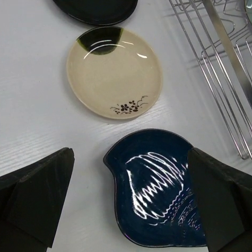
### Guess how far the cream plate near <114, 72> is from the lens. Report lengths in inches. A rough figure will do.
13 in

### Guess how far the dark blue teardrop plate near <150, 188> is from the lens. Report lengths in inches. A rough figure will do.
12 in

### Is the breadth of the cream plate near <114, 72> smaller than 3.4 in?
no

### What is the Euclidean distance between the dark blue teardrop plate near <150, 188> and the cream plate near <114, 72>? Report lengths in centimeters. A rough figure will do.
19 cm

